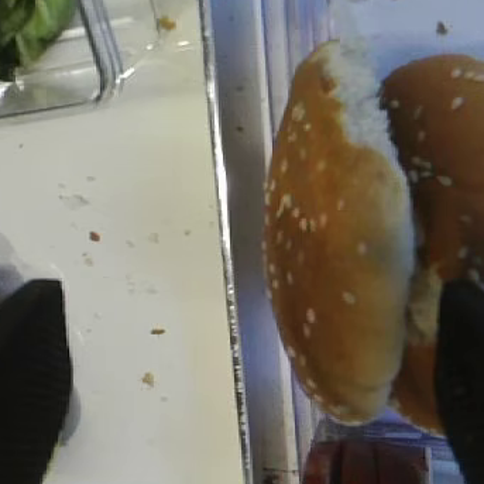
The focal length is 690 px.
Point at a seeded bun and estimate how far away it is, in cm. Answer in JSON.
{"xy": [339, 250], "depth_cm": 12.7}
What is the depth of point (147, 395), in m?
0.265
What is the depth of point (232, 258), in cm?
23.4
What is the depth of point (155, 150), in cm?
23.1
